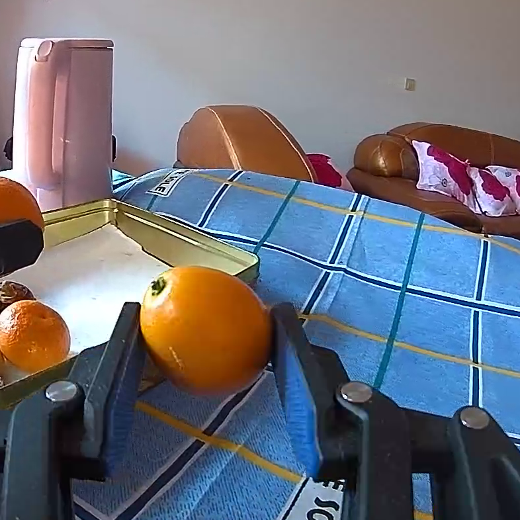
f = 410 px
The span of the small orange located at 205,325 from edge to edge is 3.4 cm.
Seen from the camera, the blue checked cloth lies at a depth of 31.3 cm.
